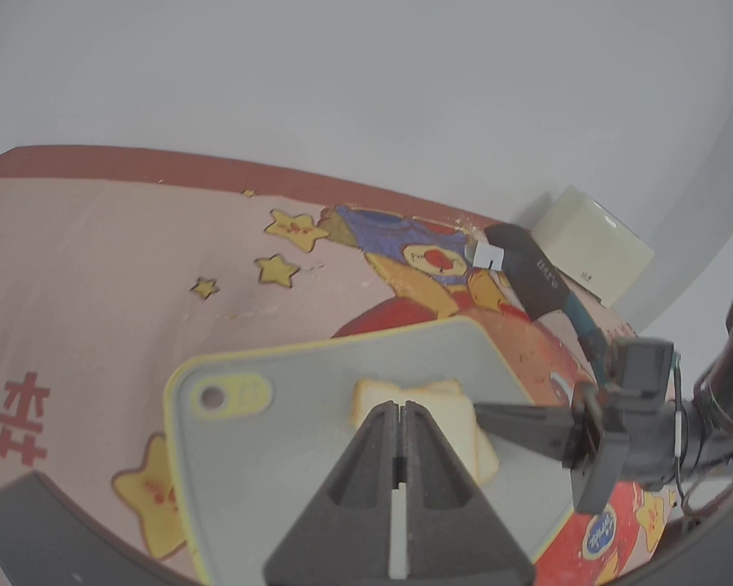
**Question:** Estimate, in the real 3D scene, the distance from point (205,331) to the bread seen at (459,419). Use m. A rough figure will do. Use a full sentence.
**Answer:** The segment joining point (205,331) and the bread seen at (459,419) has a length of 0.16 m.

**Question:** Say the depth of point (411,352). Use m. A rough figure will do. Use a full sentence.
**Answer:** The camera is separated from point (411,352) by 0.19 m.

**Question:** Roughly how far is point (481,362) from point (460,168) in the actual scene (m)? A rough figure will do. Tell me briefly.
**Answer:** Straight-line distance, point (481,362) to point (460,168): 0.36 m.

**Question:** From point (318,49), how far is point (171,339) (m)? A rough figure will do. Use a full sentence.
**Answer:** Measured point to point, point (318,49) and point (171,339) are 0.34 m apart.

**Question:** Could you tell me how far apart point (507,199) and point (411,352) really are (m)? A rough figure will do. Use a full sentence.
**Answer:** The 3D distance between point (507,199) and point (411,352) comes to 0.47 m.

